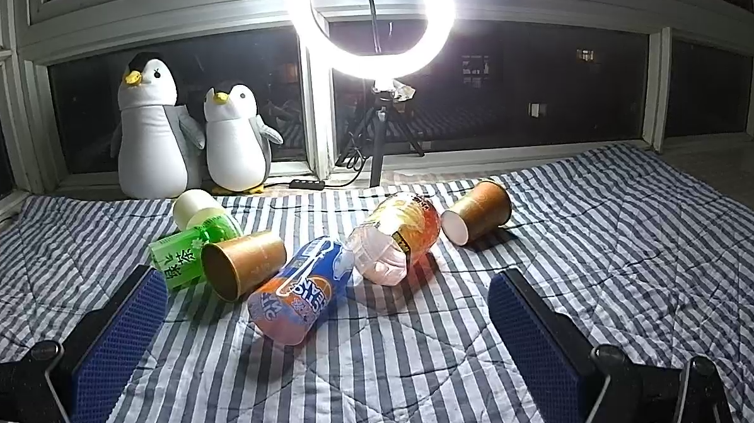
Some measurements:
- Is it wrong to say the blue-orange bottle near x=287, y=304 isn't to the right of the brown cup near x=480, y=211?
- no
- If a scanner moves across this frame right to left, which of the blue-orange bottle near x=287, y=304 or the brown cup gets scanned earlier?
- the brown cup
- After mirroring the image left-to-right, is the green bottle near x=174, y=253 on the left or right side?
- right
- Calling sorted(objects, key=lambda o: o.y) on pixel coordinates with y pointing down, which is last, the brown cup or the blue-orange bottle near x=287, y=304?
- the blue-orange bottle
- Viewing this photo on a small screen that starts at the top and scrolls down, which of the brown cup or the blue-orange bottle near x=287, y=304 comes into view first?
- the brown cup
